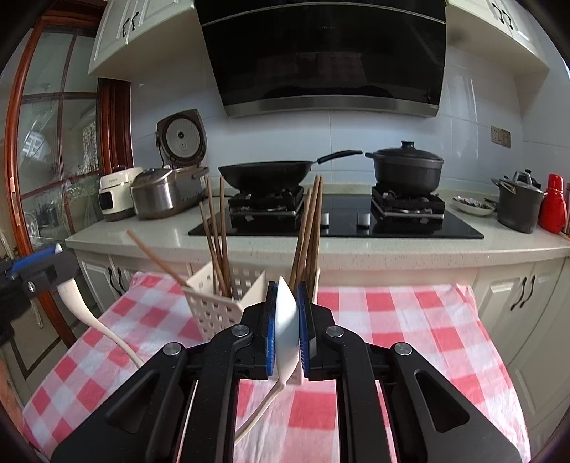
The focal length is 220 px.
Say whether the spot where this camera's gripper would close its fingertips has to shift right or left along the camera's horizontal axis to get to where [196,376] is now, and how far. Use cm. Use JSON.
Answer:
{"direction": "left", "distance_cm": 3.3}

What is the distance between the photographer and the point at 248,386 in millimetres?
248

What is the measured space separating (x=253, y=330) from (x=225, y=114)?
1.053 m

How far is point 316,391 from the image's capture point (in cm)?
23.6

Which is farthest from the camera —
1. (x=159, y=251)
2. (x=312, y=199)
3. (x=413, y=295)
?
(x=159, y=251)

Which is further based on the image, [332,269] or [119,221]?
[119,221]

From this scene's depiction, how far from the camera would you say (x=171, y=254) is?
49.0cm

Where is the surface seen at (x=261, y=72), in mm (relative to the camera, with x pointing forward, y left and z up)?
(657, 94, 609)

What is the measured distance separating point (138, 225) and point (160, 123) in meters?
0.510

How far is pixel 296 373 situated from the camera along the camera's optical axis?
23.3 centimetres

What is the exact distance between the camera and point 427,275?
40.4 cm

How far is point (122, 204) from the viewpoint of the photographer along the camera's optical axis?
774mm

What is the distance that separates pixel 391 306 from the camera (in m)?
0.377

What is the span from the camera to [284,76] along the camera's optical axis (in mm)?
665

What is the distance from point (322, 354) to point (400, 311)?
367 mm

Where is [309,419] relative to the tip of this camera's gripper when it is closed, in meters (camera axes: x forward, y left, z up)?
(0.067, -0.026, -0.187)

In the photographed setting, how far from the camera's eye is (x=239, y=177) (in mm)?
616

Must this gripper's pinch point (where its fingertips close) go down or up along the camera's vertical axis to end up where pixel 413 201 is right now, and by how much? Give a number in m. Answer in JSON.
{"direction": "up", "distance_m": 0.134}

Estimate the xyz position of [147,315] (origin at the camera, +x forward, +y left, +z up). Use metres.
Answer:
(0.380, 0.298, -0.171)

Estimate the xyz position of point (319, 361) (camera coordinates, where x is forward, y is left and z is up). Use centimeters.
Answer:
(6.9, -1.2, -4.5)

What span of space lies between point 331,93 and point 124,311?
3.114ft

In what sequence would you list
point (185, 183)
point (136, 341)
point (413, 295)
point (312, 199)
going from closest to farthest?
point (312, 199), point (136, 341), point (413, 295), point (185, 183)

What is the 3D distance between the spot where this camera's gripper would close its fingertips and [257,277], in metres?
0.164

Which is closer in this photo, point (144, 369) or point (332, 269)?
point (144, 369)

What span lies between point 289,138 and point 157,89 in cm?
83.2

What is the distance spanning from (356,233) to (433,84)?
70.8cm
